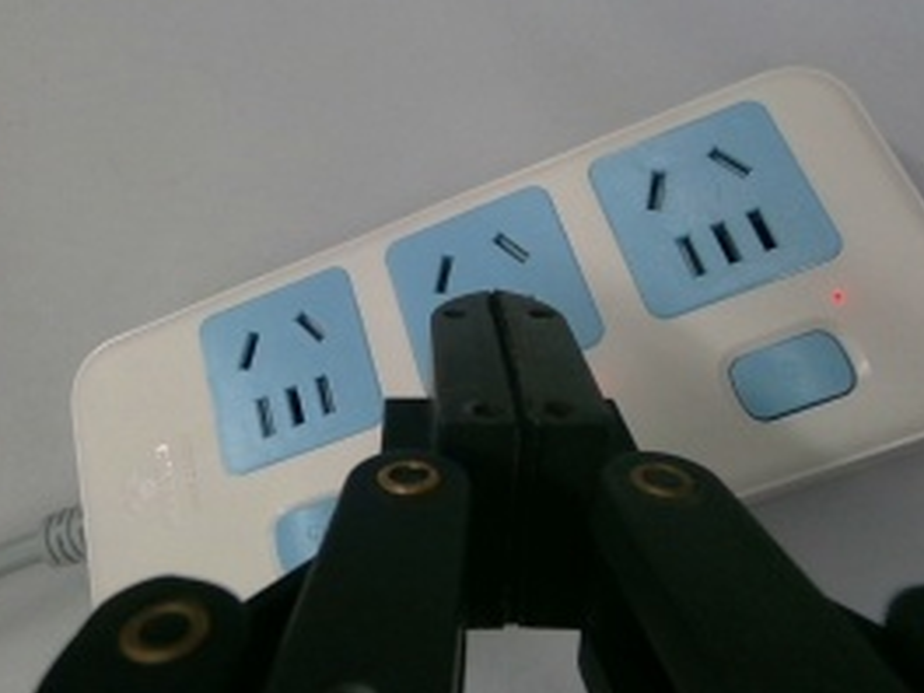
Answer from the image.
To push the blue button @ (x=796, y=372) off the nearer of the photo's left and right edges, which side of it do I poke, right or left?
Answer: left
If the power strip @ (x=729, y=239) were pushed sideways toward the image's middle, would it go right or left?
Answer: left
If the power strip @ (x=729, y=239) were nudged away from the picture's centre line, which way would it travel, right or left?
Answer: right
